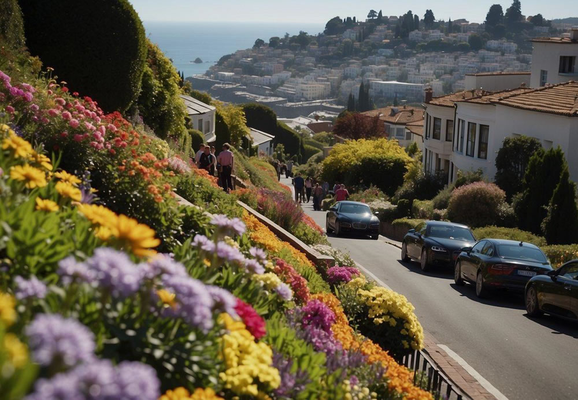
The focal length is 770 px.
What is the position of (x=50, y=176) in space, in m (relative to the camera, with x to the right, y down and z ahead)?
(-1.88, -0.19, 6.11)

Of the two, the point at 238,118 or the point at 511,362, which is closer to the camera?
the point at 511,362

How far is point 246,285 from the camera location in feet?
17.5

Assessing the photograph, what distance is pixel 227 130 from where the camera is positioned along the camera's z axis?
205ft

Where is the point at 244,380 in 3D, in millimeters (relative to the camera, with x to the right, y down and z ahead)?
(-236, 947, 4062)

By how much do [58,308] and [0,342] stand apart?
0.84 meters

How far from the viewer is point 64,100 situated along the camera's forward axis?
30.4ft

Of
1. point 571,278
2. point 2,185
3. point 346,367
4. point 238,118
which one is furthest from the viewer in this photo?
point 238,118

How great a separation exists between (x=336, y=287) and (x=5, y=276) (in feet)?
21.8

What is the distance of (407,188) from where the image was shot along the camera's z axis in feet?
156

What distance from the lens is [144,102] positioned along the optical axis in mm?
23828

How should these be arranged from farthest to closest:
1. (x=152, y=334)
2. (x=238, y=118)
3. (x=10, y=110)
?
(x=238, y=118), (x=10, y=110), (x=152, y=334)

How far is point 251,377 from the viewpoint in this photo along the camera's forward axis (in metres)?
4.16

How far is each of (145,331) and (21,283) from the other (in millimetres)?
642

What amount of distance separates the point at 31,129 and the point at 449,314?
9008 mm

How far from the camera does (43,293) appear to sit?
333 cm

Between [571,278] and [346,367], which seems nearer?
[346,367]

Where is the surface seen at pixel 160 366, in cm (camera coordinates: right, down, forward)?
(-63, 82, 380)

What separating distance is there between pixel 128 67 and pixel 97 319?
13920mm

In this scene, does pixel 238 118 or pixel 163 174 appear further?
pixel 238 118

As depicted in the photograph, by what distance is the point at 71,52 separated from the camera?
1616cm

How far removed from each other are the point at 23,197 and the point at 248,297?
1593 millimetres

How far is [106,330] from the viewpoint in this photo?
12.1 ft
